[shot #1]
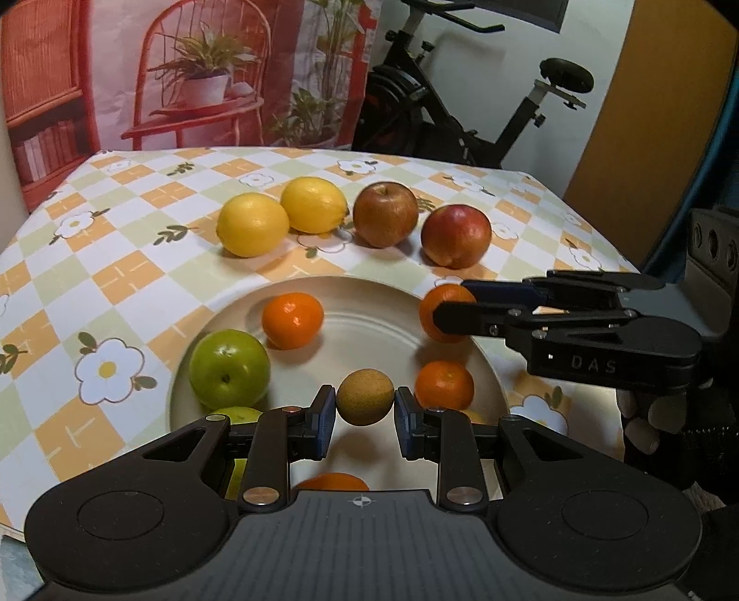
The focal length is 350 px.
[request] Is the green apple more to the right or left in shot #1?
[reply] left
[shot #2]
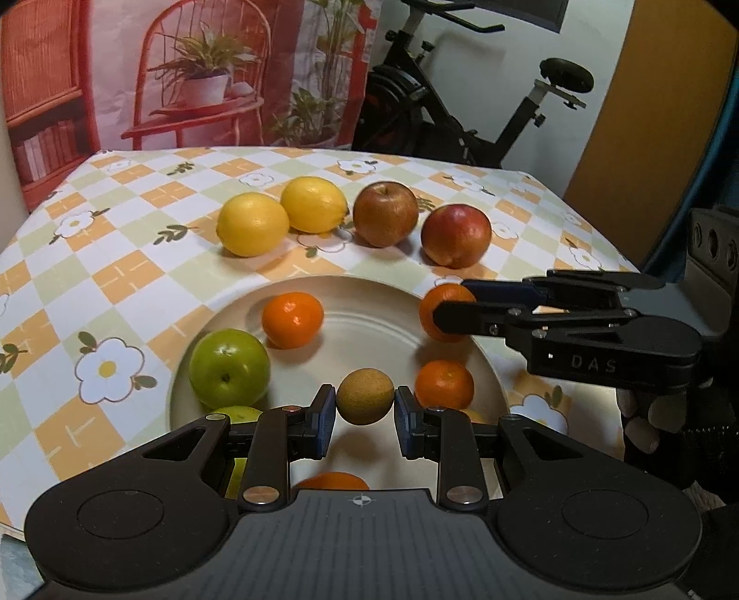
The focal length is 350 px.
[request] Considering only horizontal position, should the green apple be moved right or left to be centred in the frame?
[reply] right
